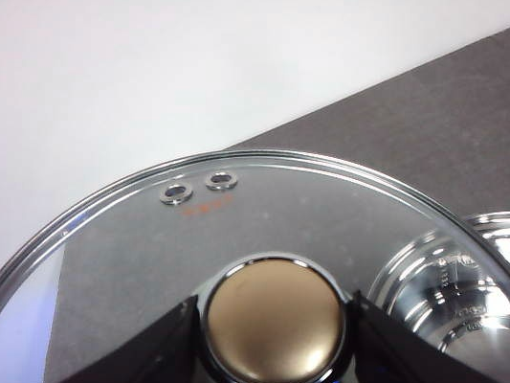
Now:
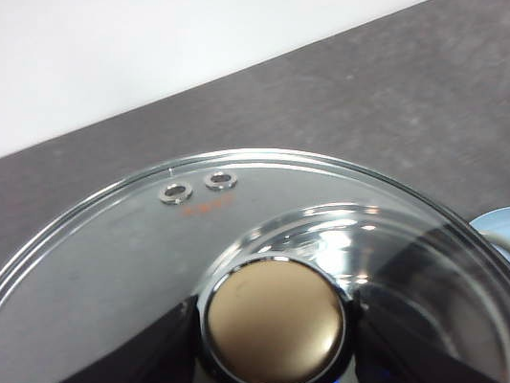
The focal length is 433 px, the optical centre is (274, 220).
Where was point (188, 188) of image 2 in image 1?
moved
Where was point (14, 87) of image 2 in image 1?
[214, 103]
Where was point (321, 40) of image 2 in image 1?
[492, 36]
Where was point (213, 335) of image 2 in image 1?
moved
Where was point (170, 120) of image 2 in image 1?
[336, 124]
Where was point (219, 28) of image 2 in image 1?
[386, 35]
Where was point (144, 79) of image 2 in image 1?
[315, 89]
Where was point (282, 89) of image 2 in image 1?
[448, 90]
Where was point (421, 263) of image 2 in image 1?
out of view
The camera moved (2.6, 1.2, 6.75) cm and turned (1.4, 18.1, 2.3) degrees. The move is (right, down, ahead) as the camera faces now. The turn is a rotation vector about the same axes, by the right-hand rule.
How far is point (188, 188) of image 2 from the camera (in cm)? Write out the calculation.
Match in image 1: it moved, so can't triangulate
Depth ≈ 19.0 cm
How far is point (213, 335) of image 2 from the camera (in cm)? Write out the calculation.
Match in image 1: it moved, so can't triangulate
Depth ≈ 11.0 cm
